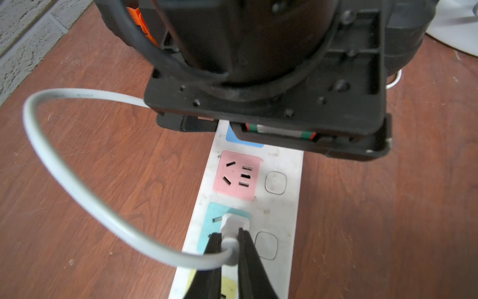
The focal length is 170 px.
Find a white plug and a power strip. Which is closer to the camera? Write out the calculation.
White plug: pixel (228, 227), depth ≈ 9.5 cm
Power strip: pixel (269, 208), depth ≈ 12.5 cm
Depths: 9.5 < 12.5
Closer: white plug
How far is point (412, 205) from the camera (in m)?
0.13
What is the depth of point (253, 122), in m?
0.07
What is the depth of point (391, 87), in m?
0.17
